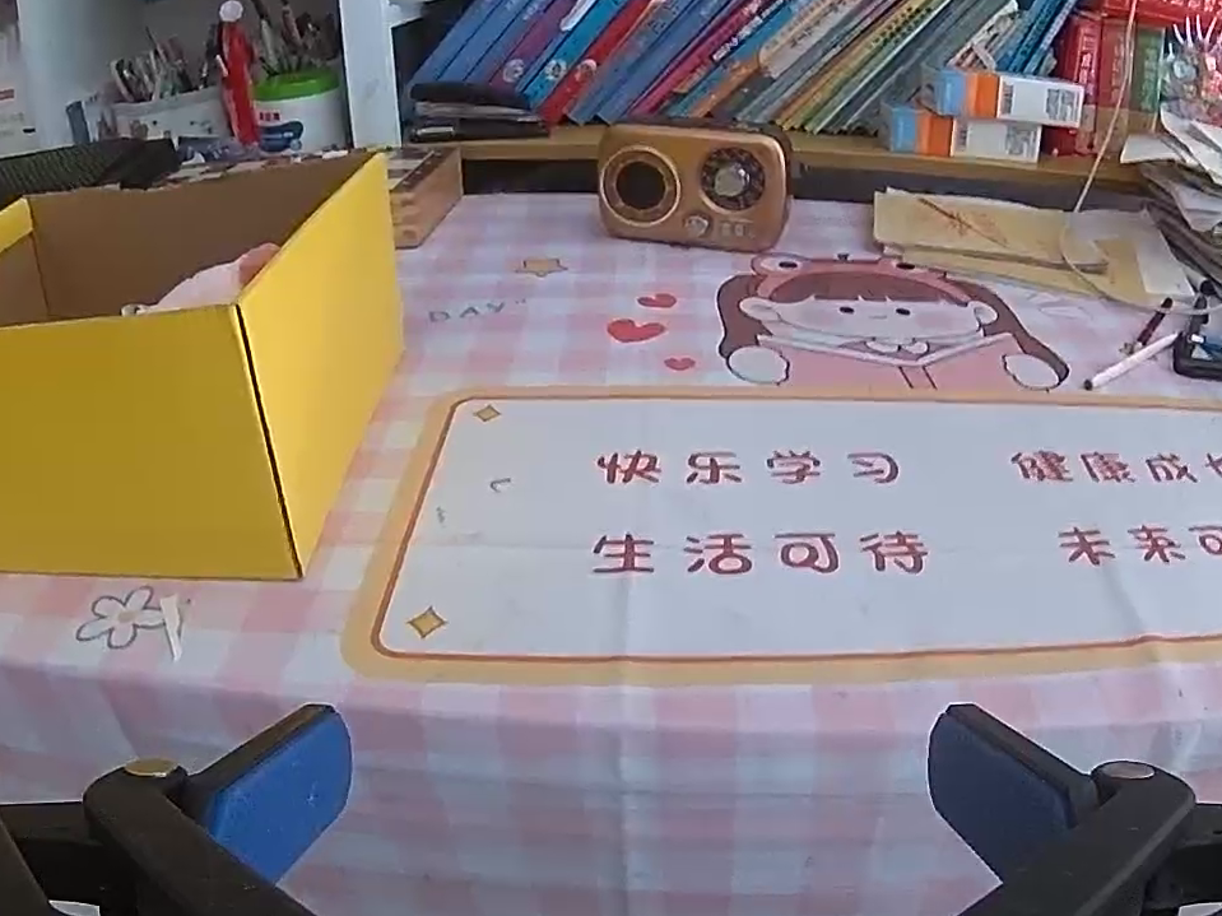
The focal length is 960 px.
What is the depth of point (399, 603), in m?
0.349
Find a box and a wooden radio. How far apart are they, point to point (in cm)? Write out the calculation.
Box: at (8, 427), depth ≈ 31.3 cm
Wooden radio: at (681, 185), depth ≈ 64.1 cm
Gap across the image ≈ 33.4 cm
Depth gap = 64.1 - 31.3 = 32.8 cm
Total distance = √(gap across the image² + depth gap²) = √(33.4² + 32.8²) = 46.8 cm
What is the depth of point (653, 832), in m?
0.323
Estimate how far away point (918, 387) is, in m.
0.489
